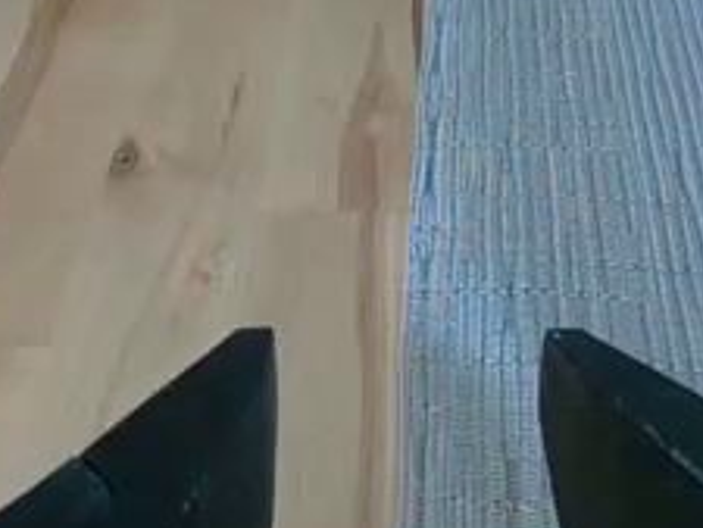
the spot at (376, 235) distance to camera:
0.259 m
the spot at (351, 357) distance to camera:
0.232 m
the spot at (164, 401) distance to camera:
0.086 m
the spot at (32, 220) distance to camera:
0.267 m
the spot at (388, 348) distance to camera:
0.233 m
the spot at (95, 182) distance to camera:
0.278 m
